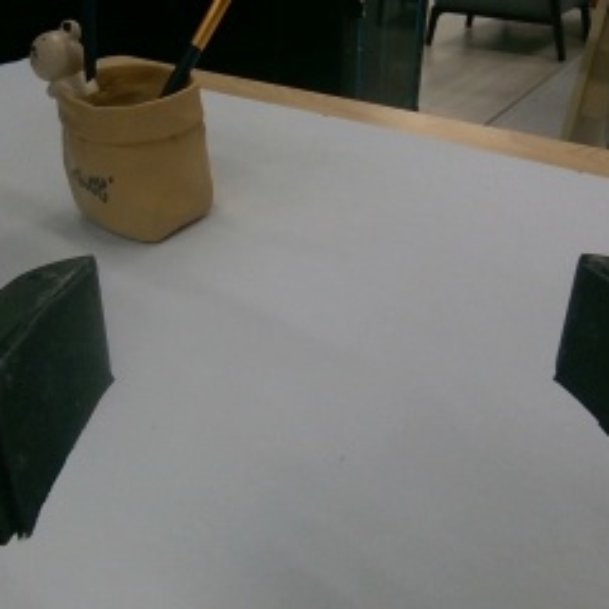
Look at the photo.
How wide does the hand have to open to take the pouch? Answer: 7.7 cm
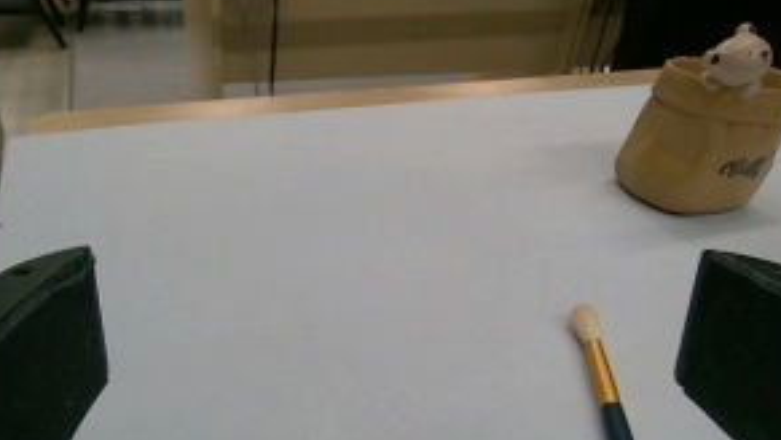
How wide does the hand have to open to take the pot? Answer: 7.6 cm
